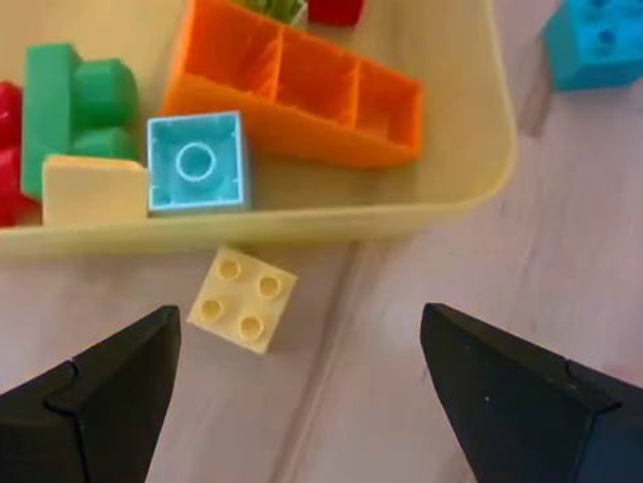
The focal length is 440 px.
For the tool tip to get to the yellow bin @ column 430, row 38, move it 2.6 inches right, 3.0 inches up and 4.6 inches forward.
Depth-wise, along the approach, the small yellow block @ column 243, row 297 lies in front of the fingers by 1.9 inches.
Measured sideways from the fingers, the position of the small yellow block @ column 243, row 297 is 0.7 inches left.
